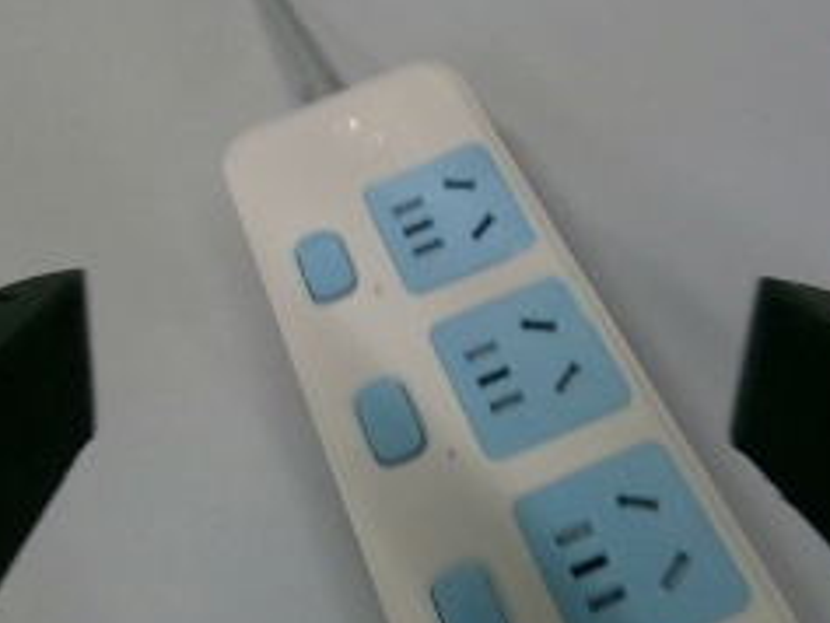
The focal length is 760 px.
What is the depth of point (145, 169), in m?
0.248
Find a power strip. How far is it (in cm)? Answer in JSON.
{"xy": [555, 547], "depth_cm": 14.9}
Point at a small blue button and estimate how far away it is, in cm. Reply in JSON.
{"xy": [467, 603], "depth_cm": 14.7}
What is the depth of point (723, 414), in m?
0.183
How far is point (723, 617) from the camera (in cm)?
14.0
